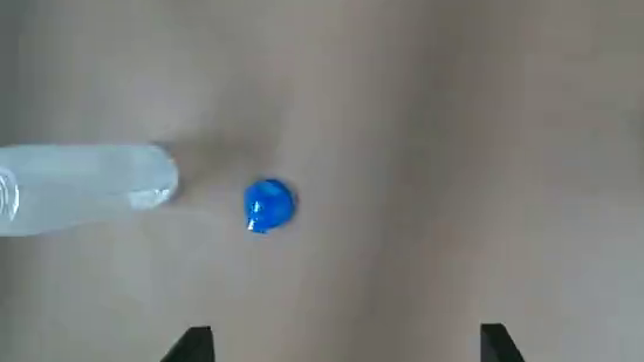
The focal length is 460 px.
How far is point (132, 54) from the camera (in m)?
0.62
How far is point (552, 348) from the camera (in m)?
0.54
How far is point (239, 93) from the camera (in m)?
0.59
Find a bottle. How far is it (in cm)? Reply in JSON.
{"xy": [55, 186], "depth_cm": 43.9}
